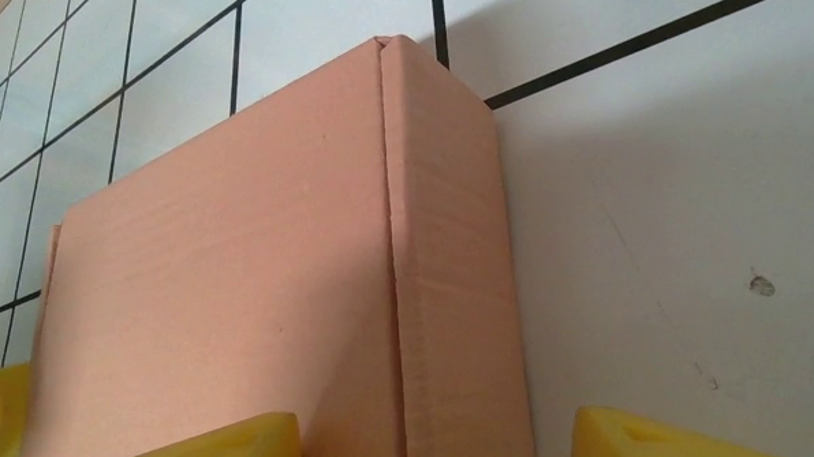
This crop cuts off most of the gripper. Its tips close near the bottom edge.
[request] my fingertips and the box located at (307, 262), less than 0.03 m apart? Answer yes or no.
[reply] No.
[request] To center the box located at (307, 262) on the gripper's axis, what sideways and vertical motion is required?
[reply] Left 0.025 m and up 0.021 m.
